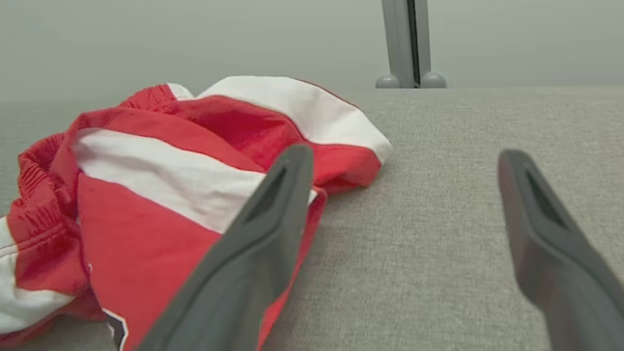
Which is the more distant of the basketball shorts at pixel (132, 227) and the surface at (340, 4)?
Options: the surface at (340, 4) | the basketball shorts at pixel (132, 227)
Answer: the surface at (340, 4)
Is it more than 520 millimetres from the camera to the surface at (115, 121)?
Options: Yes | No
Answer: No
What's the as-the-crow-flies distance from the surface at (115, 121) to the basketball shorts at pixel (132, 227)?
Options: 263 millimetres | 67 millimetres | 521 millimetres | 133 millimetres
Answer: 67 millimetres
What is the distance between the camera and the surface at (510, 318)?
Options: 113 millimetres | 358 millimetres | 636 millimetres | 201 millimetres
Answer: 201 millimetres
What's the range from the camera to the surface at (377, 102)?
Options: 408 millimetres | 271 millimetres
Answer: 408 millimetres
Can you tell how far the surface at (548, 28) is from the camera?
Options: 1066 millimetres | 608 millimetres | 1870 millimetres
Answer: 608 millimetres
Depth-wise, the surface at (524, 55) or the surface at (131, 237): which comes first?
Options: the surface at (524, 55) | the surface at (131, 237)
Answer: the surface at (131, 237)
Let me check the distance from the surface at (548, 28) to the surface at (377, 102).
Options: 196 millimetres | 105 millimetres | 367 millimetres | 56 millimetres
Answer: 367 millimetres
